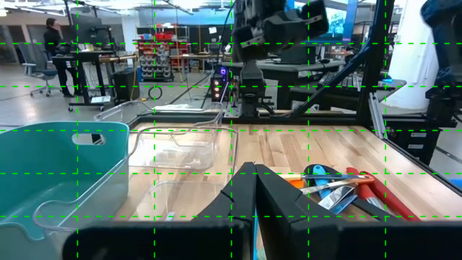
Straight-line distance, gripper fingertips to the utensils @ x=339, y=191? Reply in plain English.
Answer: 316 millimeters.
